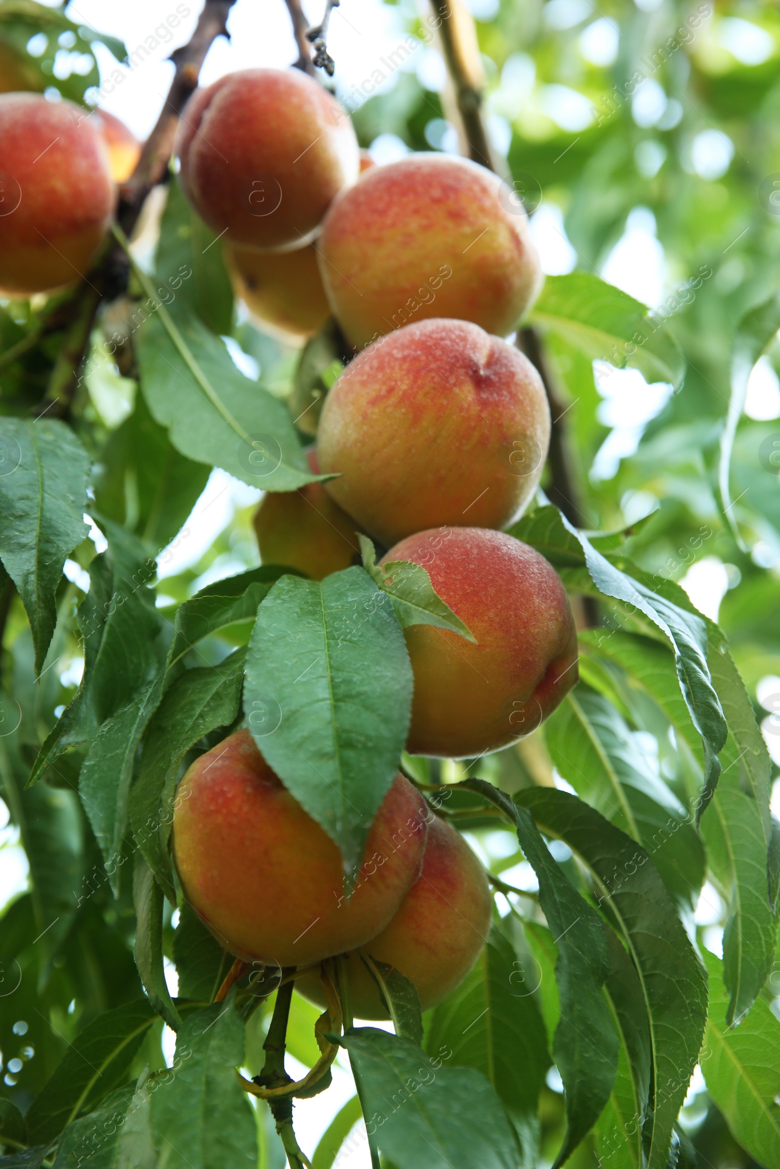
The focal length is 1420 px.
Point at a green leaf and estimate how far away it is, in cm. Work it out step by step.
Position in the image: (331, 699)
Edges: (317, 582), (347, 879)
Span in pixels = sqrt((347 - 317)^2 + (879 - 582)^2) = 299 px
Real span ≈ 8.0 cm
Depth = focal length * real span / span in pixels = 1420 * 8.0 / 299 = 38.0 cm
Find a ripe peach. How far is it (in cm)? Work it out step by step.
Position in the image: (285, 862)
Edges: (173, 817), (398, 904)
Span in pixels = sqrt((398 - 173)^2 + (904 - 817)^2) = 241 px
Real span ≈ 6.8 cm
Depth = focal length * real span / span in pixels = 1420 * 6.8 / 241 = 40.1 cm
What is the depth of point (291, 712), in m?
0.378
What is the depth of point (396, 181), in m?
0.542
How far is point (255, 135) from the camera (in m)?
0.555
